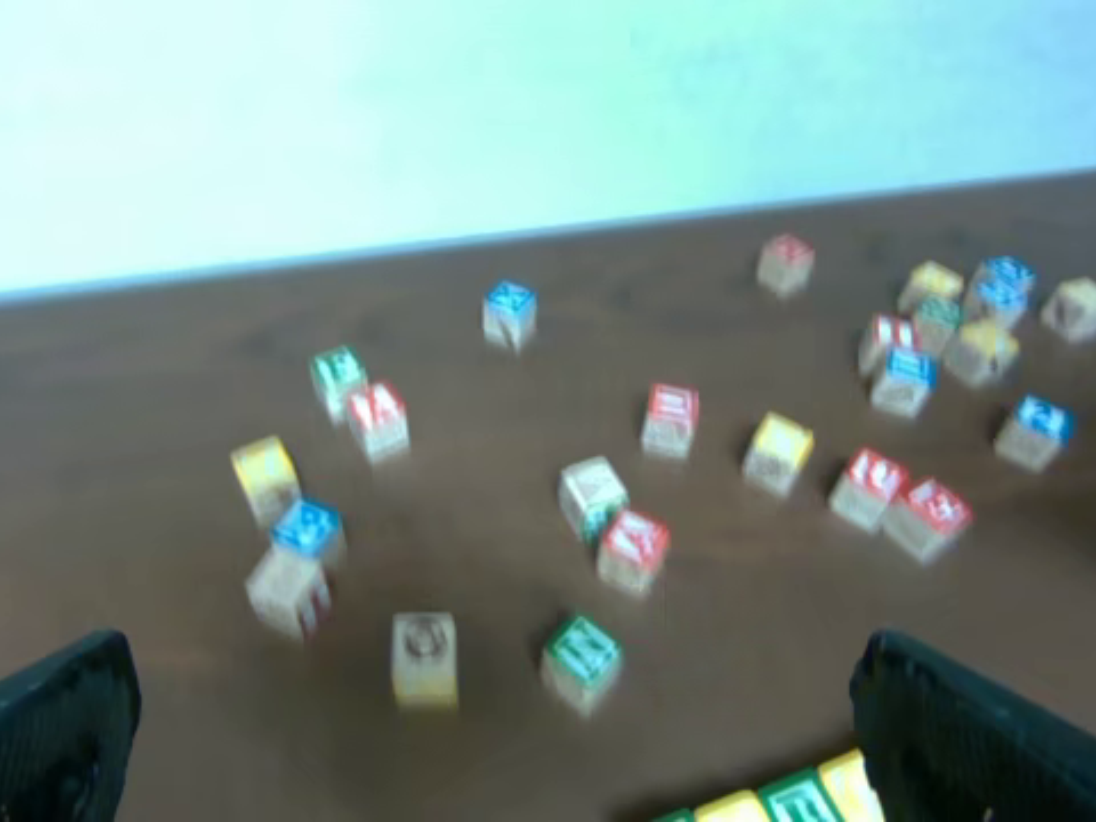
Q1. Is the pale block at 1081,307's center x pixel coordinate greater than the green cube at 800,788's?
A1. yes

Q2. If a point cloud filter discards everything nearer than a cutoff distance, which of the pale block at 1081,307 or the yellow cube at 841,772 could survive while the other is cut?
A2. the pale block

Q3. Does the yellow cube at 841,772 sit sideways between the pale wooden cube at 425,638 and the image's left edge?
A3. no

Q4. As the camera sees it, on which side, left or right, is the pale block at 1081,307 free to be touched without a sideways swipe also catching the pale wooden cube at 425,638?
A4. right

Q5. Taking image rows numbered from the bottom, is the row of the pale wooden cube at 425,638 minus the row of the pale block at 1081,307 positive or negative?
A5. negative

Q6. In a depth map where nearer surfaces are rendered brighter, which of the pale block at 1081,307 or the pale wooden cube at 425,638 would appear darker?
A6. the pale block

